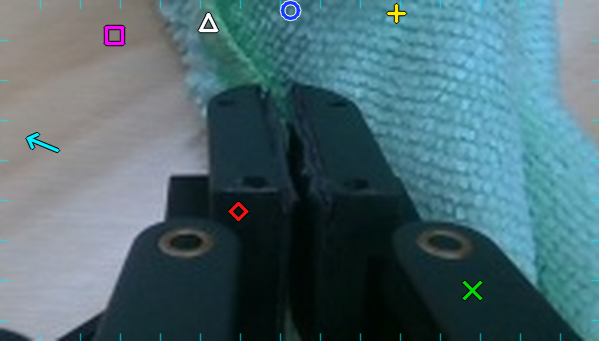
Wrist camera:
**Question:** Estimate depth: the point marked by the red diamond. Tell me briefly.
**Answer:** Close to 79 mm.

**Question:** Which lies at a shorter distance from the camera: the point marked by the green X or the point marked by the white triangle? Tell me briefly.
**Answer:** It looks like the point marked by the green X is nearer.

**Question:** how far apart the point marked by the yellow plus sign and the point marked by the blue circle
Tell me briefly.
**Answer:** About 17 mm apart.

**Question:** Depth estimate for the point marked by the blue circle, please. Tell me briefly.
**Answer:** Close to 106 mm.

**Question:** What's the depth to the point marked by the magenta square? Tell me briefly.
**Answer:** Its depth is about 124 mm.

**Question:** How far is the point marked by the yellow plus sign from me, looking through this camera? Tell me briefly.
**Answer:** The camera is 105 mm from the point marked by the yellow plus sign.

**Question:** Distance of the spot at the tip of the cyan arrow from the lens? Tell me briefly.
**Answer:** 116 mm.

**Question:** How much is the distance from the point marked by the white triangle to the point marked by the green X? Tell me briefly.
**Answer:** Around 60 mm.

